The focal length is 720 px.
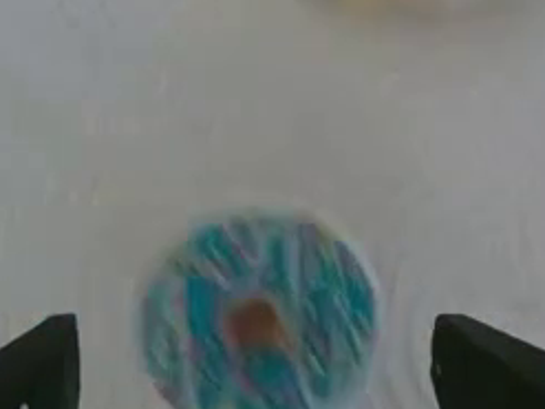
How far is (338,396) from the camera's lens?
0.515ft

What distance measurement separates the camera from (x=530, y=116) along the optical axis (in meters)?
0.157

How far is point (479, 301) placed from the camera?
159 millimetres

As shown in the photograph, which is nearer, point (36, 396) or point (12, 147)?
point (36, 396)

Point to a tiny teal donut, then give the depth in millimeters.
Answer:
(259,323), 155 millimeters

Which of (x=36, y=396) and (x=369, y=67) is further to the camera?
(x=369, y=67)

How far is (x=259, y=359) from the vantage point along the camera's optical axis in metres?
0.155

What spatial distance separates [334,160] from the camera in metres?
0.155

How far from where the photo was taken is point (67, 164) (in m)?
0.150

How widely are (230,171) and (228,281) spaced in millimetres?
23

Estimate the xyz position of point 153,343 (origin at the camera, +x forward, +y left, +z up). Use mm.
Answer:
(153, 26, -30)

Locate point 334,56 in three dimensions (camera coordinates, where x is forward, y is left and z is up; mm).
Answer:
(153, -12, 31)

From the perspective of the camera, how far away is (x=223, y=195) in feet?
0.502

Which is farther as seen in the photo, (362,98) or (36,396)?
(362,98)

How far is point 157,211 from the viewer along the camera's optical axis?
5.98 inches

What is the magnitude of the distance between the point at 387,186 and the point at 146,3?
0.207ft

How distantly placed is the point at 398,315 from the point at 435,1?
66mm
